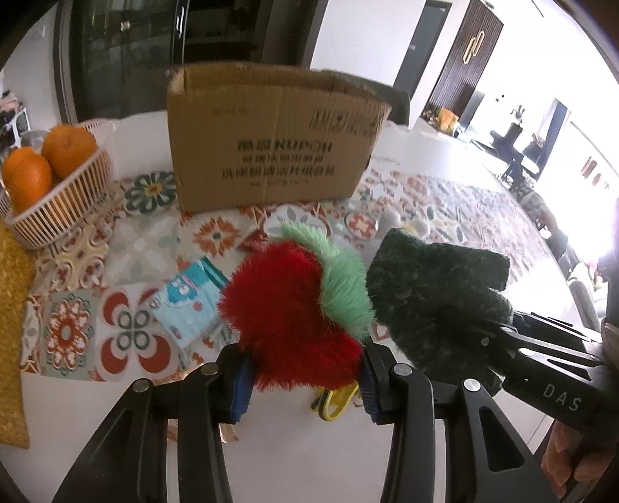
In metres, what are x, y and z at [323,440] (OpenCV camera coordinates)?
(0.012, 0.155, 0.154)

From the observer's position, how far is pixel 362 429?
164mm

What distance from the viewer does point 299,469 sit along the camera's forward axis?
133 millimetres

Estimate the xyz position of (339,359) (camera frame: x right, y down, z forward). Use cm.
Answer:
(1.2, 4.2, 8.8)

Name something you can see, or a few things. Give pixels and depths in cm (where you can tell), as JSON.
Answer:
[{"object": "yellow clip", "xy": [336, 401], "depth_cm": 16.2}, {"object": "red snack packet", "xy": [253, 240], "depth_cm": 24.3}, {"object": "open cardboard box", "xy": [273, 135], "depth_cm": 21.4}, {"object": "blue tissue pack", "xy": [191, 307], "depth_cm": 17.3}, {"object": "woven yellow mat", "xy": [10, 335]}]

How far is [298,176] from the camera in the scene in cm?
27.1

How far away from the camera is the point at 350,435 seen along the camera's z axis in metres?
0.160

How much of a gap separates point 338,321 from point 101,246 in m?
0.286

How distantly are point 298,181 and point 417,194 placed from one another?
25.5 centimetres

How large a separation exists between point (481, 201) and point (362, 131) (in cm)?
46.1

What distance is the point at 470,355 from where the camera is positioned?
4.31 inches

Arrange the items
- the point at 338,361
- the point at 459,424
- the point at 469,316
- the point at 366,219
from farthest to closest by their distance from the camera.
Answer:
1. the point at 366,219
2. the point at 469,316
3. the point at 338,361
4. the point at 459,424

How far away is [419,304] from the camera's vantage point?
13.6cm

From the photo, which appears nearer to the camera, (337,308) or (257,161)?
(337,308)

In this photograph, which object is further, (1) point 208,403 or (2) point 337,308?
(2) point 337,308

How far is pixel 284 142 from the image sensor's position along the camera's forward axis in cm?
22.6

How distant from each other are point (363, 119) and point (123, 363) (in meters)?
0.335

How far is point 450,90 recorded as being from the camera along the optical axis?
2.033 m
